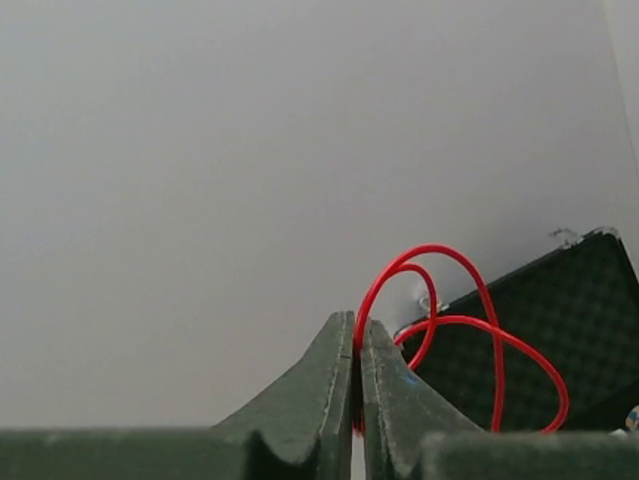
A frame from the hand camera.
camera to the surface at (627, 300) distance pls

Approximately 678 mm.

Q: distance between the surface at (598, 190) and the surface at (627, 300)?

Straight line: 155 mm.

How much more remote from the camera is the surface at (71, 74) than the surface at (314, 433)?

Close to 451 mm.

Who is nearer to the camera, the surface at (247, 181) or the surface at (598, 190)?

Should be the surface at (247, 181).

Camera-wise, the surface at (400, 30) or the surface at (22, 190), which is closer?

The closer one is the surface at (22, 190).

